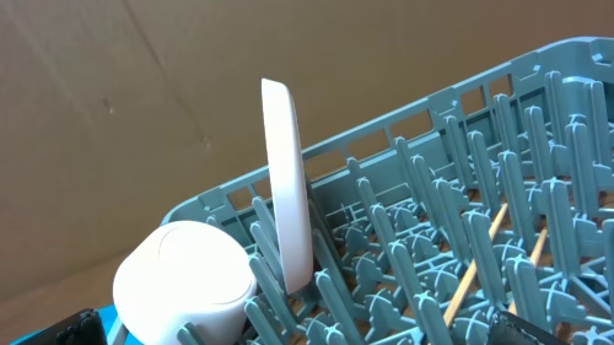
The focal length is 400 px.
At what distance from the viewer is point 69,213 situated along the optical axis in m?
0.644

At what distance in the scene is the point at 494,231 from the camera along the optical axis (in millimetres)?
330

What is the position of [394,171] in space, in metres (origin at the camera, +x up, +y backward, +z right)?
(0.001, -0.459, 0.100)

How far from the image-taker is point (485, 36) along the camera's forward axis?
560 mm

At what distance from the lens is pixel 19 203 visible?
24.93 inches

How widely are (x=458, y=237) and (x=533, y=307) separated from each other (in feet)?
0.299

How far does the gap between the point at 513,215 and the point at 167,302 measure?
277 mm

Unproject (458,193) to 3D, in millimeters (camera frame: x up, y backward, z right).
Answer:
(-21, -395, 148)

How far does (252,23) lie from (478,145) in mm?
341

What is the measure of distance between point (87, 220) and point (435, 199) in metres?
0.566

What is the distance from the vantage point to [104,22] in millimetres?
529

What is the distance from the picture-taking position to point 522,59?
0.429m

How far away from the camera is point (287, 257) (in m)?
0.279

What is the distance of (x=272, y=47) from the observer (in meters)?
0.554

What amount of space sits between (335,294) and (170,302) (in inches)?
4.95

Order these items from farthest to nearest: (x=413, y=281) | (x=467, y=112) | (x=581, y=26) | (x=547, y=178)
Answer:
(x=581, y=26), (x=467, y=112), (x=547, y=178), (x=413, y=281)

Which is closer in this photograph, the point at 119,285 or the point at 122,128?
the point at 119,285

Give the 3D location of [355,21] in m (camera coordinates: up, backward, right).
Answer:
(0.203, -0.546, 0.065)

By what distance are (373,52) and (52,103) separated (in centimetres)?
46.8

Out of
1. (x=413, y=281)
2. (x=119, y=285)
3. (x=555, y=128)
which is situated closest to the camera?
(x=413, y=281)

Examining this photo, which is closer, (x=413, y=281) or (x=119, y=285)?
(x=413, y=281)

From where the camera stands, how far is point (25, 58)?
541 millimetres
